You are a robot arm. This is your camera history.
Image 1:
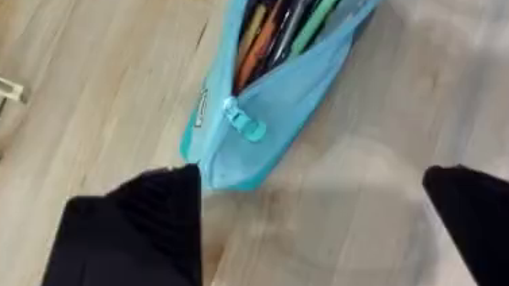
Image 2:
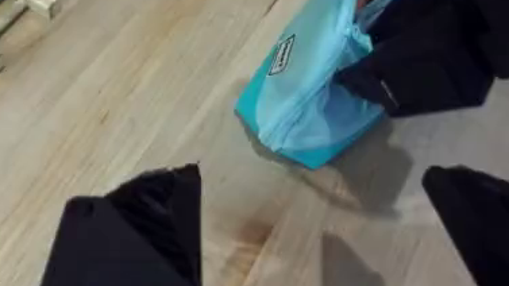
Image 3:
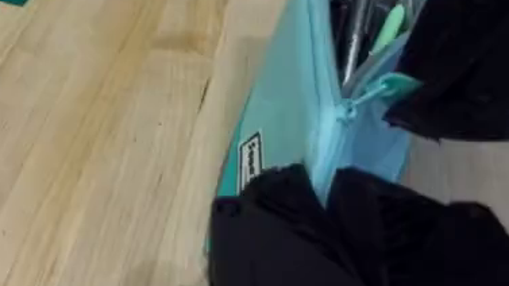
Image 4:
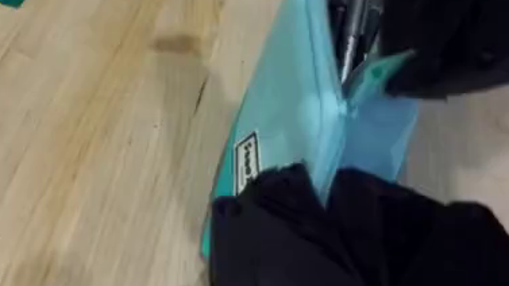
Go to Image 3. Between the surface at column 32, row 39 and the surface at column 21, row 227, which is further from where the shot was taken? Farther: the surface at column 32, row 39
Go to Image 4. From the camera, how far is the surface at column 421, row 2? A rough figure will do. 201 mm from the camera.
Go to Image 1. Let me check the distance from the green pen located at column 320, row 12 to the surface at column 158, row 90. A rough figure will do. Close to 162 mm.
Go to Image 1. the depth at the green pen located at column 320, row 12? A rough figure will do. Maybe 405 mm.
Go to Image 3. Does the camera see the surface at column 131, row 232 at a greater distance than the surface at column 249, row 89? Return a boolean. False
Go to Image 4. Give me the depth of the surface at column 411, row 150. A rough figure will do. Maybe 326 mm.
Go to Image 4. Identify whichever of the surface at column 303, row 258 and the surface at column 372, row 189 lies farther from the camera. The surface at column 372, row 189 is the farther one.
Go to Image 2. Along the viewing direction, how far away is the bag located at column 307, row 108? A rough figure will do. The depth is 312 mm.
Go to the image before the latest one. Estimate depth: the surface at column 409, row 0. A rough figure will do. About 329 mm.
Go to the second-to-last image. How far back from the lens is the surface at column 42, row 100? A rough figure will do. 303 mm, roughly.
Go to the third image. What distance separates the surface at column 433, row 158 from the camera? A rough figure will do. Around 322 mm.
